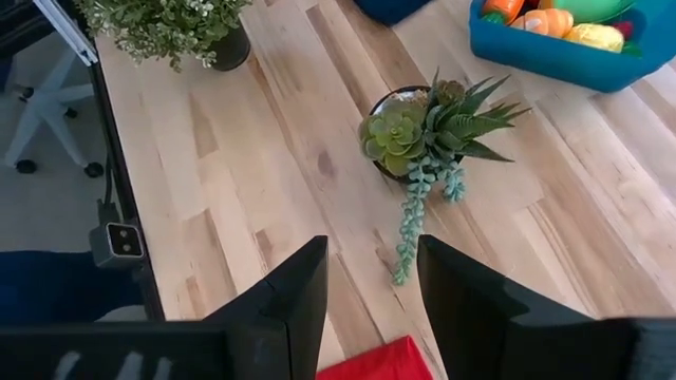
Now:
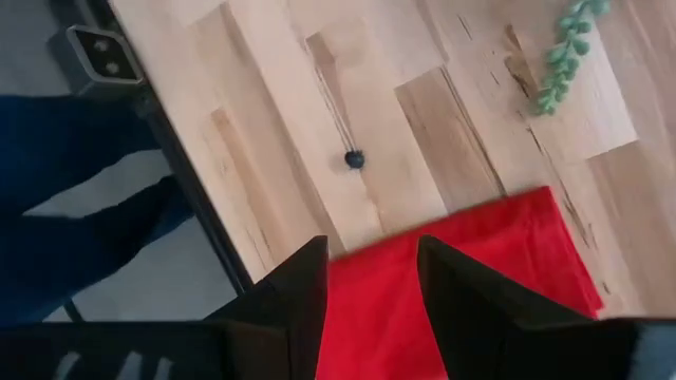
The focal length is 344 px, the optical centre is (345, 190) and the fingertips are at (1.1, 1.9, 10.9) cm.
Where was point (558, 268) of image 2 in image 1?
out of view
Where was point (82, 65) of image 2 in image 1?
[109, 247]
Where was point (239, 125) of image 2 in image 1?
[203, 289]
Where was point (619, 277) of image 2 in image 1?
out of view
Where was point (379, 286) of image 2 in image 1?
out of view
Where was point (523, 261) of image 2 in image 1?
out of view
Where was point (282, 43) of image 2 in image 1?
[240, 235]
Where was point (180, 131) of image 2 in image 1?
[160, 291]
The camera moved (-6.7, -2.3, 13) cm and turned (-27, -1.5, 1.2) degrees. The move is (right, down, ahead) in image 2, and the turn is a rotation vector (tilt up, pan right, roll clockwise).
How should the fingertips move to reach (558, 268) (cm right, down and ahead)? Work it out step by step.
Match in image 1: out of view, so can't triangulate
Depth by eye ≈ 23.9 cm
Right of the camera = (x - centre x) × depth / focal length = (558 - 345) × 23.9 / 344 = 14.8 cm
Down from the camera = (y - centre y) × depth / focal length = (268 - 190) × 23.9 / 344 = 5.4 cm
Offset = (right, down, depth) - fingertips = (14.8, 5.4, 23.9) - (1.1, 1.9, 10.9) = (13.7, 3.5, 13.0) cm
Would the fingertips close on that exact spot? no
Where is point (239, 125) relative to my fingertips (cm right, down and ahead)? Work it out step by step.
Match in image 1: (203, 289)
Lens distortion: small
Without the rotation = (203, 289) rotated by (27, 1.5, -1.2) degrees = (217, 126)
Parallax in x = 217 - 239 = -22 px
Pixels from centre = 217 - 345 = -128 px
Depth = (focal length × move right - pixels from centre × move ahead) / parallax = (344 × (-6.7) - (-128) × 13) / (-22) = (-2304.8 - (-1664)) / (-22) = -640.8 / (-22) = 29.1 cm
Right of the camera = (x - centre x) × depth / focal length = (239 - 345) × 29.1 / 344 = -9.0 cm
Down from the camera = (y - centre y) × depth / focal length = (125 - 190) × 29.1 / 344 = -5.5 cm
Offset = (right, down, depth) - fingertips = (-9.0, -5.5, 29.1) - (1.1, 1.9, 10.9) = (-10.1, -7.4, 18.2) cm
Would the fingertips close on that exact spot? no
